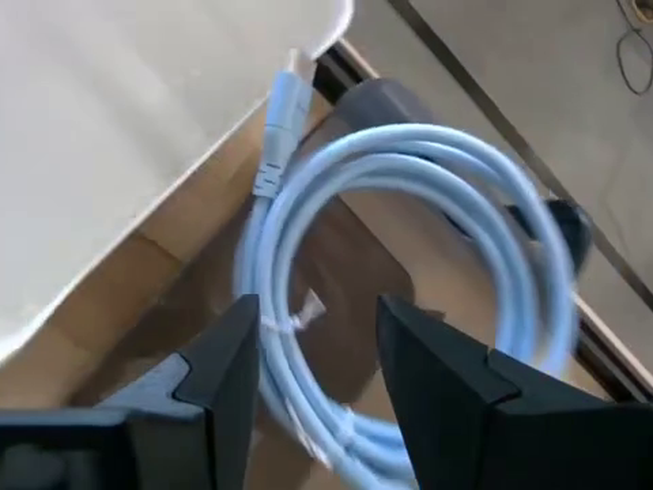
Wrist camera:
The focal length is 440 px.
Prompt: Which one's further back, the surface at (215, 294) or the surface at (615, 191)?
Response: It would be the surface at (615, 191).

Prompt: Estimate the distance between the camera and the surface at (17, 30). (Unit: cm)
Response: I'd estimate 18.2 centimetres.

Prompt: the depth at the surface at (189, 300) in cm?
Response: Looks like 21.0 centimetres.

Prompt: depth from camera for the surface at (192, 150)
(Unit: cm)
Response: Roughly 21.4 centimetres.

Prompt: depth from camera for the surface at (297, 217)
(Unit: cm)
Response: Roughly 17.6 centimetres.

Prompt: What's the depth of the surface at (285, 460) in this frame in cm?
Response: About 22.1 centimetres.

